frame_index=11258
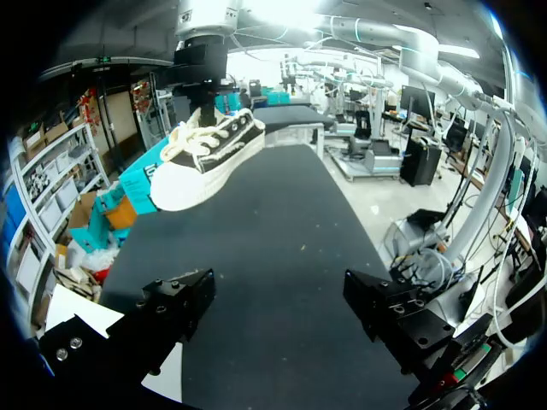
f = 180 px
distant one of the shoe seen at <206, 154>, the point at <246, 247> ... point at <246, 247>
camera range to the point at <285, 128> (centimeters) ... 134.4
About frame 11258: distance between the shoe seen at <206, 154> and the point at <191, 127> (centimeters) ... 5.3
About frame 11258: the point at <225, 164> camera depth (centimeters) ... 24.0
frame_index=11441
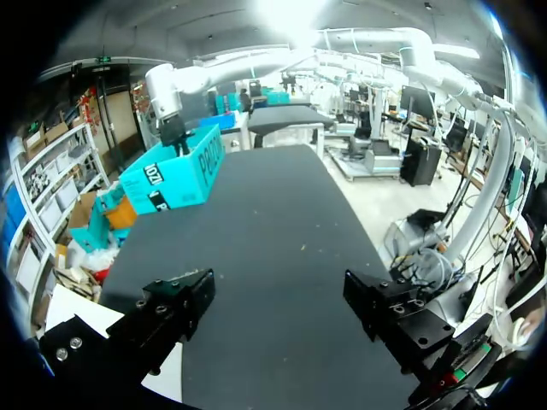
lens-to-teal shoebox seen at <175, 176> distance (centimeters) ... 43.8
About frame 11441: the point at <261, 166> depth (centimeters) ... 67.8
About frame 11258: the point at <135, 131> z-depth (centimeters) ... 240.8
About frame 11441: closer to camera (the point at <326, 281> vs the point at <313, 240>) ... point at <326, 281>
